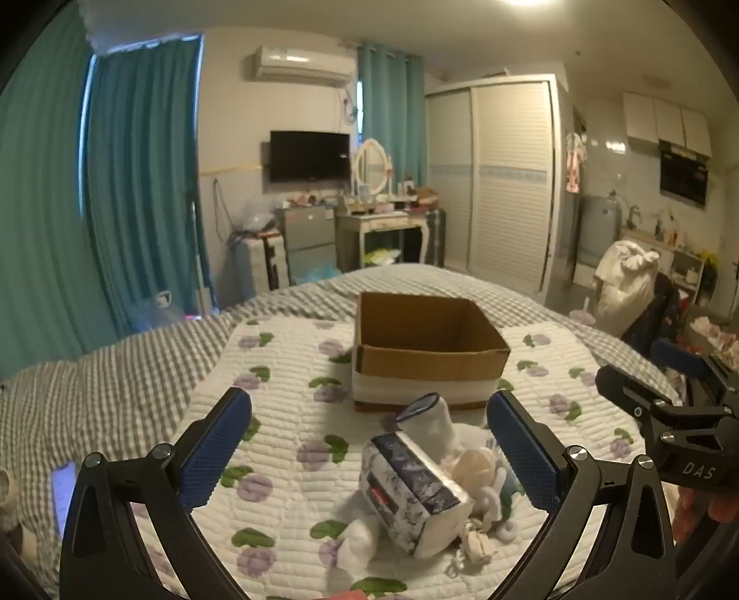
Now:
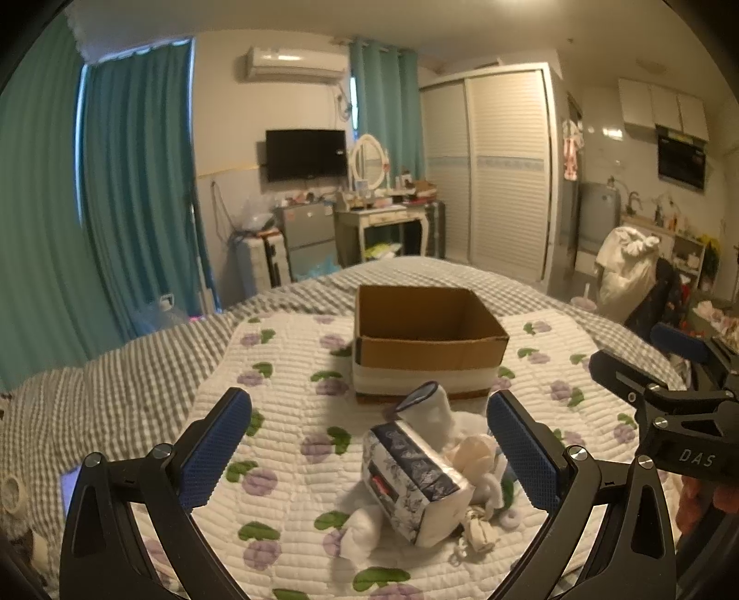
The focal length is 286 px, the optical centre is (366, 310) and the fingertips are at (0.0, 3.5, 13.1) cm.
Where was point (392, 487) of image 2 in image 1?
[392, 499]
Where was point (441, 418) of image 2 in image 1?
[441, 430]
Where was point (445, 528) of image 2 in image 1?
[443, 540]
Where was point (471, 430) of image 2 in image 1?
[470, 443]
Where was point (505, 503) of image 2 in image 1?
[503, 515]
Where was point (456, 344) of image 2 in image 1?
[457, 355]
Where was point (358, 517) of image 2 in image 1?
[355, 527]
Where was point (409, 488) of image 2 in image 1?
[410, 501]
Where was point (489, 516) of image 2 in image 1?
[487, 528]
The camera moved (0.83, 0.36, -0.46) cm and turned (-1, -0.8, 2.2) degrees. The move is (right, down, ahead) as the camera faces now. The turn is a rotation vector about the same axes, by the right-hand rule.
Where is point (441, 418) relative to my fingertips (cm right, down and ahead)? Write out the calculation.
Match in image 1: (441, 430)
Lens distortion: small
With the camera's turn undone = (441, 430) rotated by (1, 0.8, -2.2) degrees = (449, 422)
Parallax in x = 449 - 441 = 8 px, too small to triangulate
Depth by eye ~ 29.6 cm
Right of the camera ~ 8.4 cm
Down from the camera ~ 12.1 cm
From the fingertips = (right, down, depth) - fingertips = (8.4, 12.1, 29.6) - (0.0, 3.5, 13.1) = (8.4, 8.6, 16.5) cm
Between the fingers? no
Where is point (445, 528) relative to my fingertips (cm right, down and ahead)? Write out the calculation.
Match in image 1: (443, 540)
Lens distortion: too large to triangulate
Depth by eye ~ 19.2 cm
Right of the camera ~ 7.0 cm
Down from the camera ~ 19.4 cm
From the fingertips = (right, down, depth) - fingertips = (7.0, 19.4, 19.2) - (0.0, 3.5, 13.1) = (7.0, 15.9, 6.1) cm
Between the fingers? no
